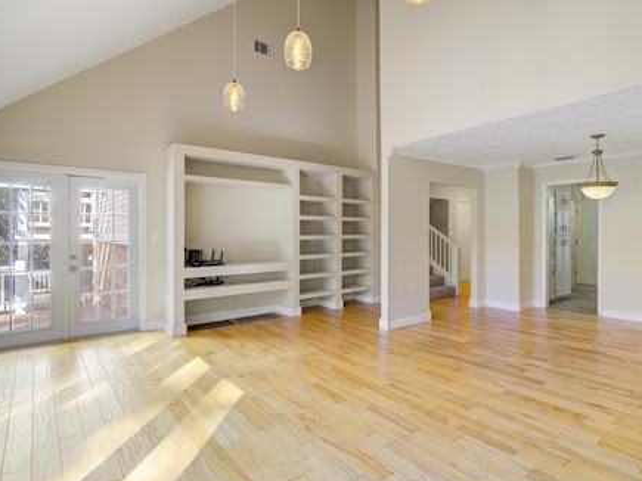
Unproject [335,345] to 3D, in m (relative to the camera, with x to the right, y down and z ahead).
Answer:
(0.21, 1.26, 4.73)

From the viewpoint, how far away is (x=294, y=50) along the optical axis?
3.25m

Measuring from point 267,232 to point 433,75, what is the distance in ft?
11.6

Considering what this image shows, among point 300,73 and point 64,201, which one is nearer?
point 64,201

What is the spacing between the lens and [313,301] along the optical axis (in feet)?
23.5

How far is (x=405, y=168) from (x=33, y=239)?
467 centimetres

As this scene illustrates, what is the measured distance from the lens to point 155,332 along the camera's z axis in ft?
18.3

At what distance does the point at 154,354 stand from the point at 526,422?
3813 mm

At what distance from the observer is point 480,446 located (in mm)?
2362

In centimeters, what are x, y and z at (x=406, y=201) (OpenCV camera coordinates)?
(126, -56, 557)

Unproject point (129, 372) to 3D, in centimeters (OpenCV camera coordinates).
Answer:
(-179, 127, 404)

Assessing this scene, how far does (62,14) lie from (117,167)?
7.80 ft

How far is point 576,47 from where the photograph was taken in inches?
127

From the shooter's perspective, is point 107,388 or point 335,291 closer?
point 107,388

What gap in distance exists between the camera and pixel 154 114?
5.71 meters

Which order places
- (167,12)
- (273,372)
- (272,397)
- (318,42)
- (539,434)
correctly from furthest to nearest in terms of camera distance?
(318,42) → (167,12) → (273,372) → (272,397) → (539,434)

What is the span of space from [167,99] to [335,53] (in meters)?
3.45

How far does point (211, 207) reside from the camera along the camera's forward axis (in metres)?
6.16

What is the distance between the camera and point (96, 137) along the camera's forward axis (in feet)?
17.6

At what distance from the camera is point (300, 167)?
6.47m

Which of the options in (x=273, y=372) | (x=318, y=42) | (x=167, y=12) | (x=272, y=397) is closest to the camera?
(x=272, y=397)

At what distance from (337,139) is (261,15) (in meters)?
2.35
